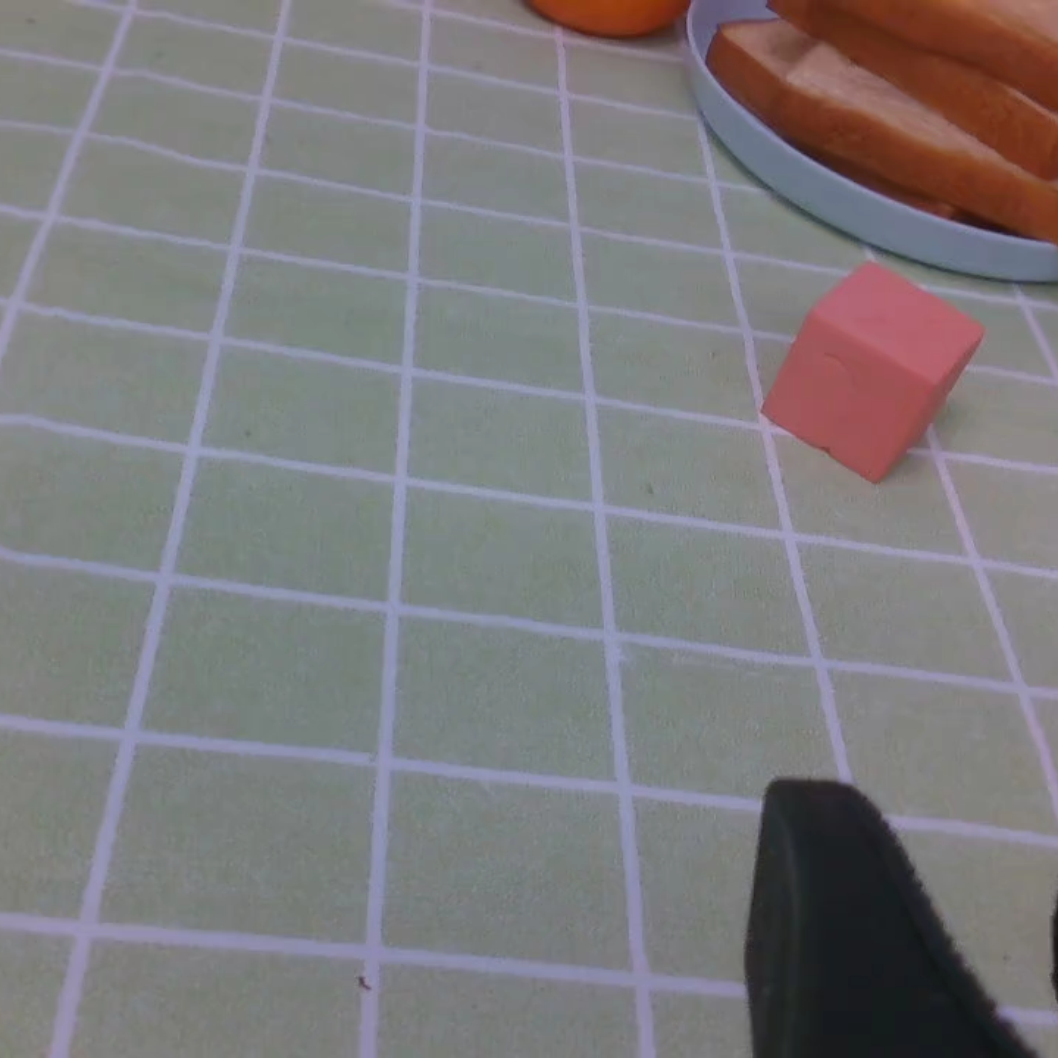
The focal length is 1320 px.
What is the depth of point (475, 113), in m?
0.420
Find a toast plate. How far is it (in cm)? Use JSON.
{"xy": [973, 252], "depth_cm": 39.6}
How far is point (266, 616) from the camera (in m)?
0.259
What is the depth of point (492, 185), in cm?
39.2
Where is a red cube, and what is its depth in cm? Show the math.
Position in the image: (882, 350)
Opposite edges: (822, 448), (918, 288)
Size in the image = sqrt((918 - 822)**2 + (448 - 288)**2) = 187 px
Actual size ~ 4.5 cm
Depth = focal length * actual size / size in the image = 1320 * 4.5 / 187 = 31.8 cm
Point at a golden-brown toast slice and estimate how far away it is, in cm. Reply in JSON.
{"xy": [830, 108], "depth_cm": 39.9}
